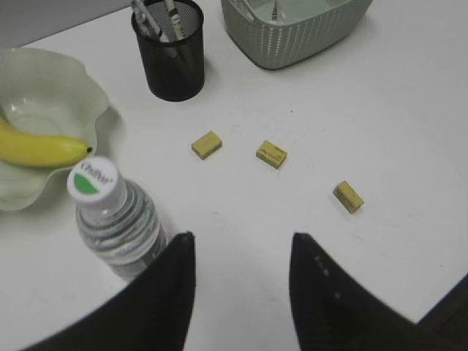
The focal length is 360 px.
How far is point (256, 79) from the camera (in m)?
0.498
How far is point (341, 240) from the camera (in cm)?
38.9
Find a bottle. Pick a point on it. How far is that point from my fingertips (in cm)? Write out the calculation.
Where the fingertips would meet: pixel (242, 267), depth ≈ 12.0 cm
Bottle: pixel (117, 223), depth ≈ 24.7 cm
Forward = object depth - fingertip depth = 24.7 - 12.0 = 12.7 cm
Right of the fingertips ≈ -8.3 cm
Down from the fingertips ≈ 0.7 cm
Total distance = √(forward² + right² + down²) = √(12.7² + (-8.3)² + 0.7²) = 15.2 cm
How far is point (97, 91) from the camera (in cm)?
41.9
